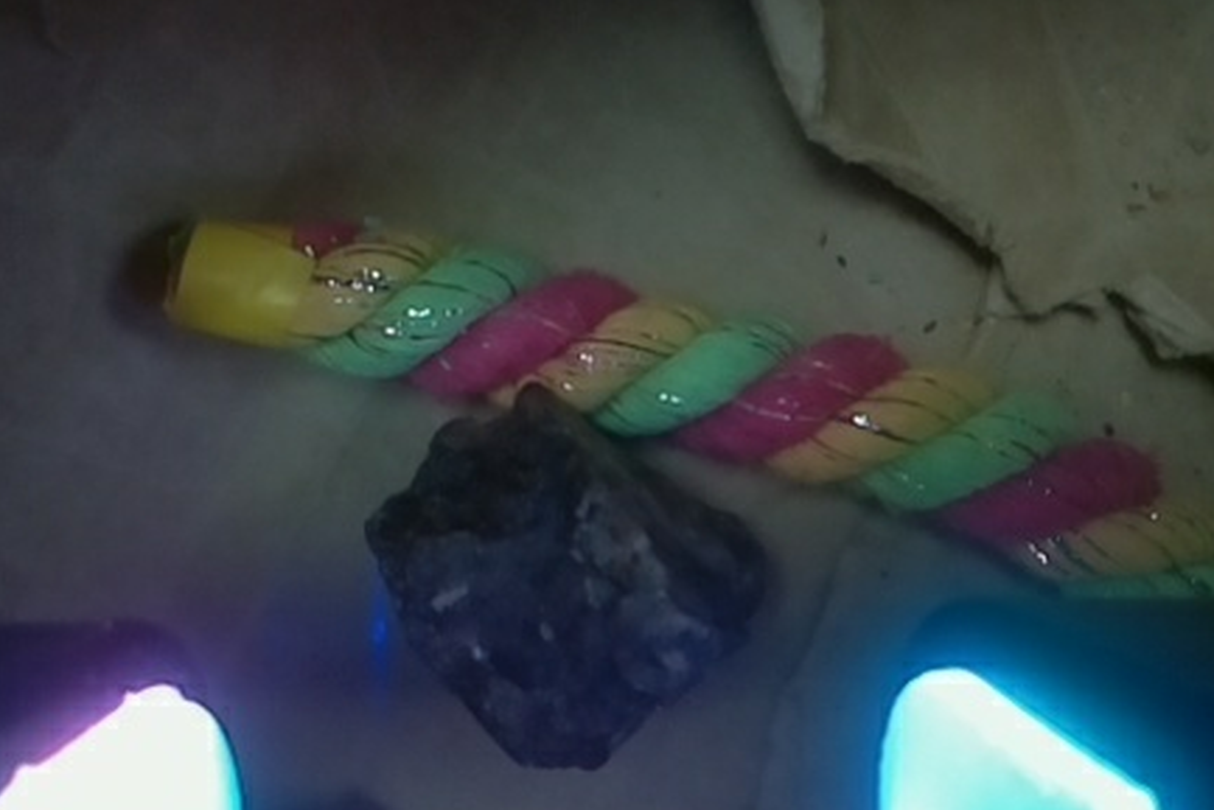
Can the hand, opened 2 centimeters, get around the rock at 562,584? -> No
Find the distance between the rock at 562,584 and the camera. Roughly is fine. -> 9 centimeters
